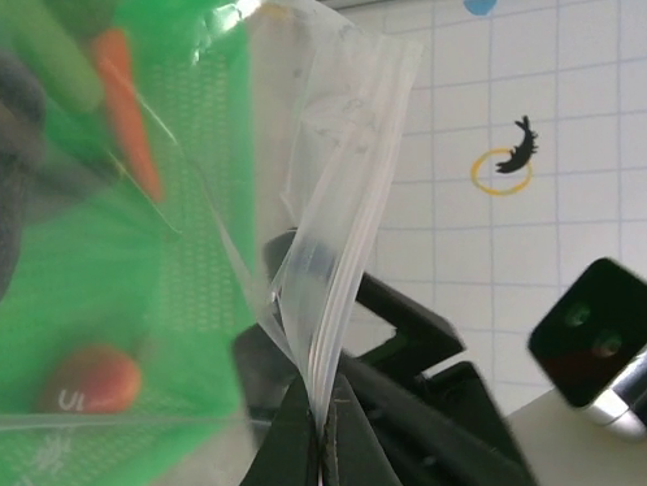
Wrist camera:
<question>What's the depth to pixel x=548, y=337?</question>
<answer>17.4cm.</answer>
<question>Which is the closer of the two, pixel x=416, y=38 or pixel x=51, y=229?</question>
<answer>Pixel x=51, y=229.</answer>
<question>What is the depth separation between pixel x=129, y=59 and pixel x=556, y=48, the farther of the two?</question>
<answer>32.3cm.</answer>
<question>Straight-line distance, pixel x=129, y=59 to pixel x=416, y=38?</question>
<answer>52.0cm.</answer>
<question>At what distance from the camera does pixel x=178, y=91 appear?</question>
<answer>39.5cm.</answer>
